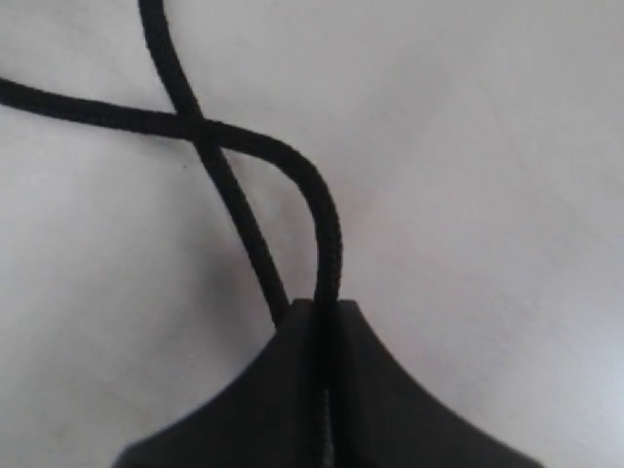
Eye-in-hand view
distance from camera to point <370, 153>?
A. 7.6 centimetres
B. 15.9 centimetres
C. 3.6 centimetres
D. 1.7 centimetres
B
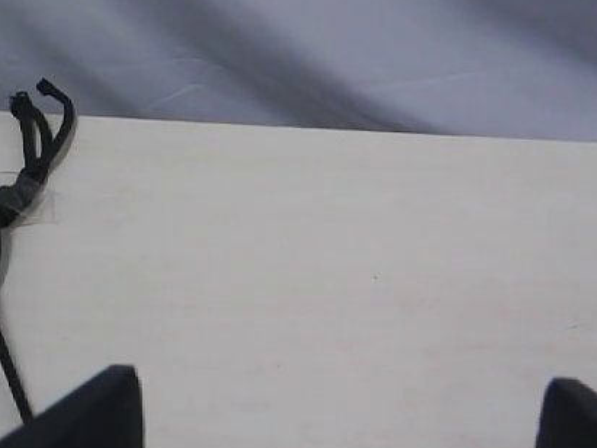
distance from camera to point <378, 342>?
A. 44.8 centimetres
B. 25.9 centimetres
A
